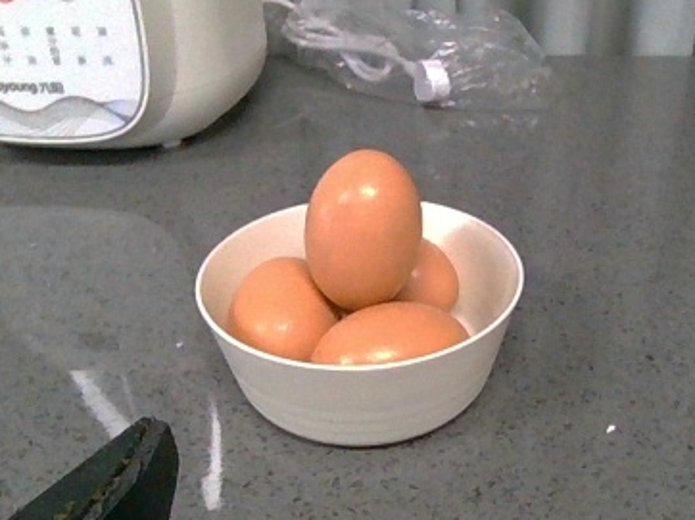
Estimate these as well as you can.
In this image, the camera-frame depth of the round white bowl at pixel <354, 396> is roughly 237 mm.
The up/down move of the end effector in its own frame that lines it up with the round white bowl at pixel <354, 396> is 83 mm down.
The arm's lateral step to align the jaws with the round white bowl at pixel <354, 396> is 26 mm left.
